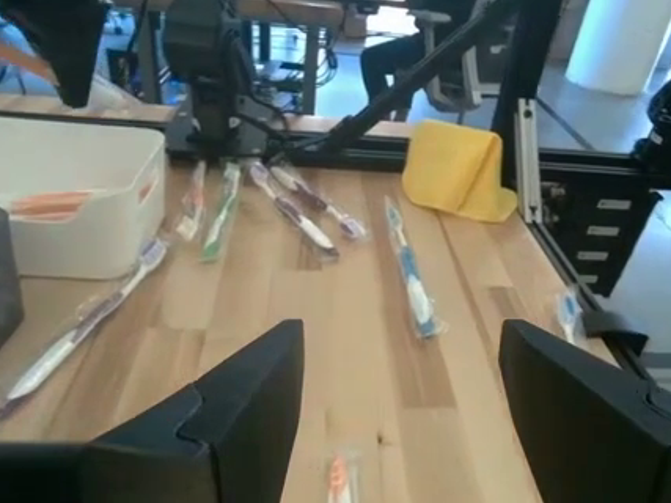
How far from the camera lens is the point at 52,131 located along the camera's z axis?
489 millimetres

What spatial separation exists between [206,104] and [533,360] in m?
0.572

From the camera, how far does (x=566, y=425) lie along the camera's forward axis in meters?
0.077

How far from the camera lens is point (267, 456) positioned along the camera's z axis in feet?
0.253

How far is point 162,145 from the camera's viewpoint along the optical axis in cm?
47.3

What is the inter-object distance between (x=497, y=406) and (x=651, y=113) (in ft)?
1.761

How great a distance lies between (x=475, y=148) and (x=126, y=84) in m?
2.171

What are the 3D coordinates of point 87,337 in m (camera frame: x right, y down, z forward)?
(-0.178, 0.062, 0.374)

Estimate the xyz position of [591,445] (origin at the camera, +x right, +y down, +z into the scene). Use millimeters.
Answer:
(37, 28, 71)

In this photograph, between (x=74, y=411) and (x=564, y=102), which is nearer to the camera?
(x=74, y=411)

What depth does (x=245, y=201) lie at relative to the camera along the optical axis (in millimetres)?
552

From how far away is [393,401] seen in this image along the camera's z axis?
34.2 centimetres

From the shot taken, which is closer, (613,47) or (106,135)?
(106,135)

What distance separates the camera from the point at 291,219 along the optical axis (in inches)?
20.83

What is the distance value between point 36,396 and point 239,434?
12.75 inches

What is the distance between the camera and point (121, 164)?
19.52 inches

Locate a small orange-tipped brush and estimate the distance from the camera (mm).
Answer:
[340,484], 290 mm

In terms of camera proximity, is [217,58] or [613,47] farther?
[613,47]
